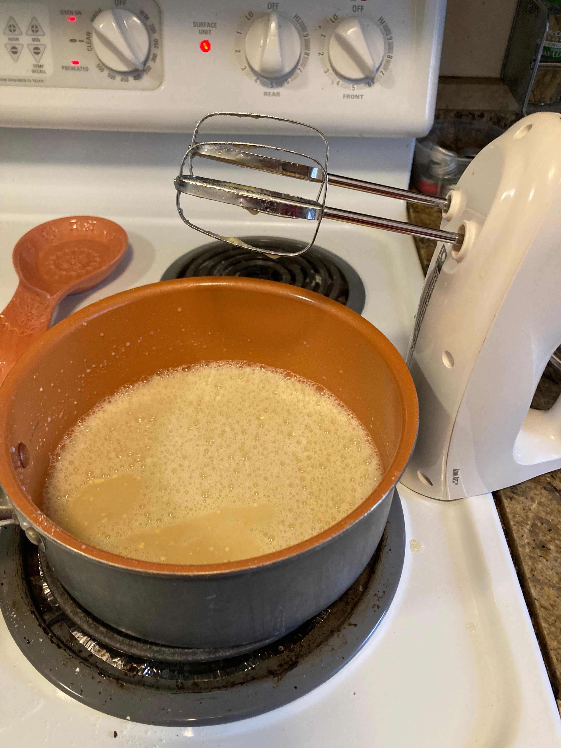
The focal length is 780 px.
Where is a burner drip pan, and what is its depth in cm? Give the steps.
Location: (276, 269)
Edge pixels: (176, 260), (361, 281)
Apparent span = √((361 − 176)² + (281 − 260)²) = 186 px
Actual span ≈ 18.7 cm
Depth = focal length × actual span / apparent span = 780 × 18.7 / 186 = 78.4 cm
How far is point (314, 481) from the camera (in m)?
0.63
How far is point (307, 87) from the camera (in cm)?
72.3
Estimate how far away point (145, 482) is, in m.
0.64
